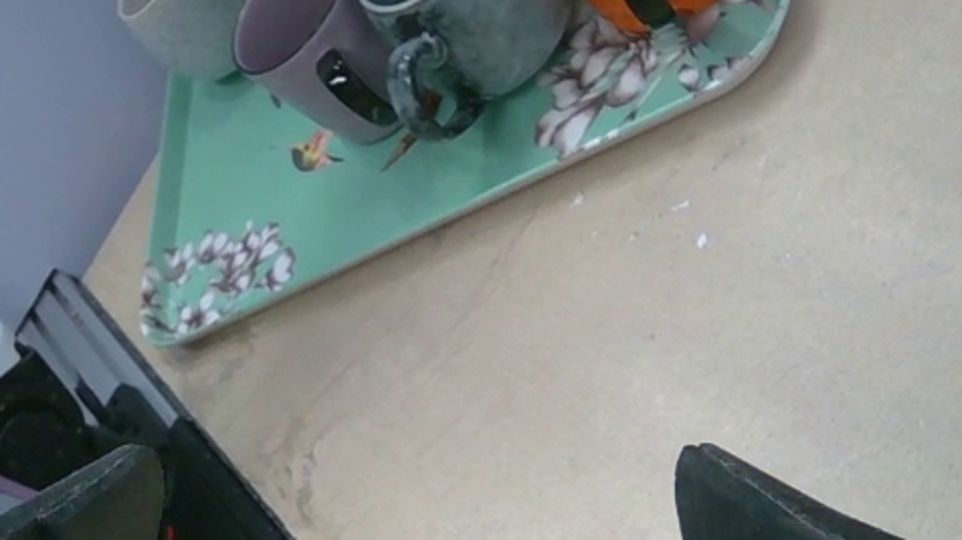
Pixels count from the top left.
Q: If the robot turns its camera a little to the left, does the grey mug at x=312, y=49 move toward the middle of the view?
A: Yes.
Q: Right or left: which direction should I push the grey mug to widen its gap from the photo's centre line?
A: Left.
